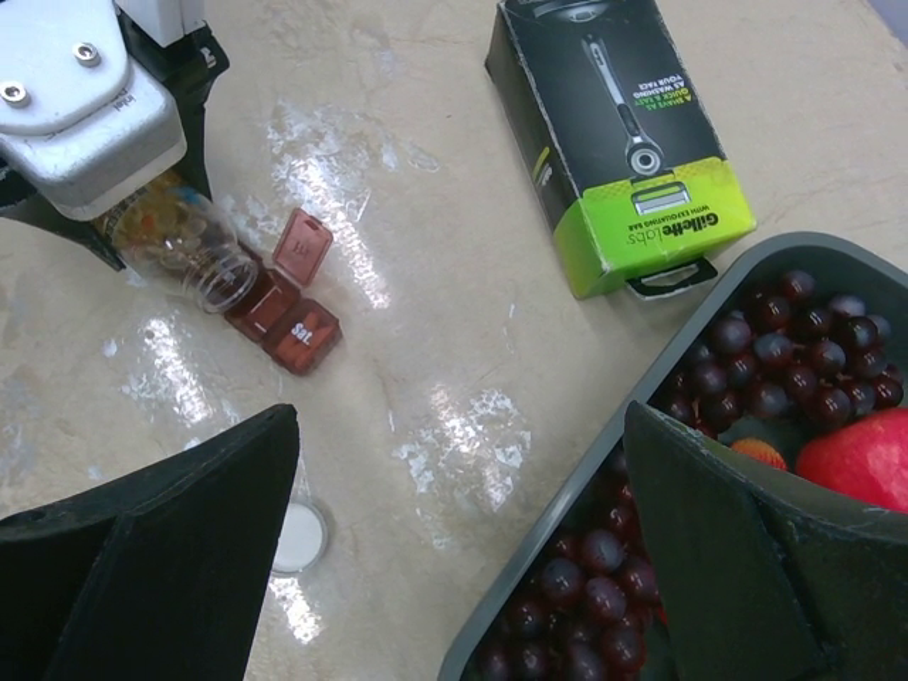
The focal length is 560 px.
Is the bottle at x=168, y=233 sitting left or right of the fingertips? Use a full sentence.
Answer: The lateral correction needed for the bottle at x=168, y=233 is to the left.
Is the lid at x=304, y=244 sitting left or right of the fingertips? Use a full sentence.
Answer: The lateral correction needed for the lid at x=304, y=244 is to the left.
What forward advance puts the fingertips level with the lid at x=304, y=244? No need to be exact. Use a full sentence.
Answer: The axial distance from the jaws to the lid at x=304, y=244 is 16 centimeters.
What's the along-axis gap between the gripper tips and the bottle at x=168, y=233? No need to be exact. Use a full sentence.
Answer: The gripper's remaining advance to be level with the bottle at x=168, y=233 is 13 centimeters.
